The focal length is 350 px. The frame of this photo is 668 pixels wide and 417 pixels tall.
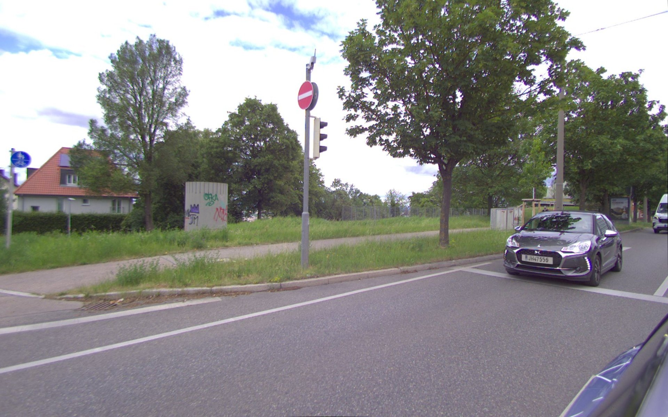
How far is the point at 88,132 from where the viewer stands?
33852 mm

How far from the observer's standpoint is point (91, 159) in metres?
33.0

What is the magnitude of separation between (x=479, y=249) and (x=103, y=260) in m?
10.4

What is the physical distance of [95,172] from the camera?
30.5 metres

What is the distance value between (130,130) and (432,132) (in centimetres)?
3144

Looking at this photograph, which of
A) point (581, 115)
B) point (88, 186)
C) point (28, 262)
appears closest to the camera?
point (28, 262)

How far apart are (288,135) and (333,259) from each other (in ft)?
91.7

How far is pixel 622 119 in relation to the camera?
67.9 ft

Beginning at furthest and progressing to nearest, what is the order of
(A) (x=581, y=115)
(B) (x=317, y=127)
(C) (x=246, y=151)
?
(C) (x=246, y=151) → (A) (x=581, y=115) → (B) (x=317, y=127)

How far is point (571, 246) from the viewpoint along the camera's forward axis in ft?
22.1

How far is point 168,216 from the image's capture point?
40120 millimetres

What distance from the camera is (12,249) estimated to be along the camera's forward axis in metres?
8.02

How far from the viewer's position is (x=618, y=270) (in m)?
8.36

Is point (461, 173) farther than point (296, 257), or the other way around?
point (461, 173)

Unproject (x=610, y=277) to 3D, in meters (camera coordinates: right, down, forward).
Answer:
(6.09, 1.53, 7.48)

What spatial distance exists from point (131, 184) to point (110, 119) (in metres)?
6.77

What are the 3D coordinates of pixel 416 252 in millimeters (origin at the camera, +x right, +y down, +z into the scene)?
(2257, 1197, 8957)

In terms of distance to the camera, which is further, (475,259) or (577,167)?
(577,167)

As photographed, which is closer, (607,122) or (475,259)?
(475,259)

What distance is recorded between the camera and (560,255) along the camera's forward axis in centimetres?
677

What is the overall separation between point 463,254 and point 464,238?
10.1 feet

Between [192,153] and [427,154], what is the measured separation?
30.6m

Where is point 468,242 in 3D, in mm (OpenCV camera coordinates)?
(4691, 1237, 11679)
